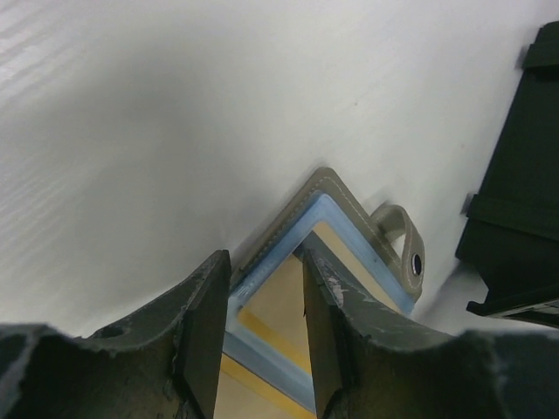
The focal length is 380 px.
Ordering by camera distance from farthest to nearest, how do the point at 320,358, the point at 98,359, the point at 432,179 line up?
the point at 432,179 → the point at 320,358 → the point at 98,359

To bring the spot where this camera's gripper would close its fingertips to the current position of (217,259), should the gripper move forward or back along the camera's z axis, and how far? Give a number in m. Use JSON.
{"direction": "back", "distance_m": 0.021}

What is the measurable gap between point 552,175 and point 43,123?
231 millimetres

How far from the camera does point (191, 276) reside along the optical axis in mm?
113

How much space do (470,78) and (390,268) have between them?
10.7 cm

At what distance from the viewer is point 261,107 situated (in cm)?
14.3

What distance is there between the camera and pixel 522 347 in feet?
0.11

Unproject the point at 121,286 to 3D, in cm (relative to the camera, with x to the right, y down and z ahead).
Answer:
(-5.6, 2.7, 13.2)

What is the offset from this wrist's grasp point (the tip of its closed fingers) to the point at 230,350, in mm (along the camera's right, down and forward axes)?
(-14, 40, 8)

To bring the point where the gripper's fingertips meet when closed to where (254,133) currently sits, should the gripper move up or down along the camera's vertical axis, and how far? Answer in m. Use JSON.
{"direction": "up", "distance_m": 0.048}

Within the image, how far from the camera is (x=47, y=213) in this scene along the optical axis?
0.12 m

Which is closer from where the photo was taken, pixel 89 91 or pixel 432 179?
pixel 89 91

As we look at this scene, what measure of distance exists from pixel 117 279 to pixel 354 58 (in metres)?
0.13

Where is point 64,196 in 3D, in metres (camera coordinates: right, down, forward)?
(-0.068, -0.004, 0.116)

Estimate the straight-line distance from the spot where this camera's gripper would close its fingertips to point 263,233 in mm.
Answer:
12

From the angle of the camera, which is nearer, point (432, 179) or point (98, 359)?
point (98, 359)

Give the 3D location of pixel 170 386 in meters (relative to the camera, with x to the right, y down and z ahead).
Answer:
(-0.018, 0.030, 0.062)

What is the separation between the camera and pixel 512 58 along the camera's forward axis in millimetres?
211

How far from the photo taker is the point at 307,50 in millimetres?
147

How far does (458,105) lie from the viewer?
0.20 meters

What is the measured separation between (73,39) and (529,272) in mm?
225

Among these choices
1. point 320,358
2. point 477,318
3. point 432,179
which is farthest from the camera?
point 477,318

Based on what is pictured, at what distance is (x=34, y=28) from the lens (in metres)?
0.10

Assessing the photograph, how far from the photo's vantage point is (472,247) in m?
0.22

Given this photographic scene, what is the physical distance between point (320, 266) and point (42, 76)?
0.328ft

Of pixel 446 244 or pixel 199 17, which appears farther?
pixel 446 244
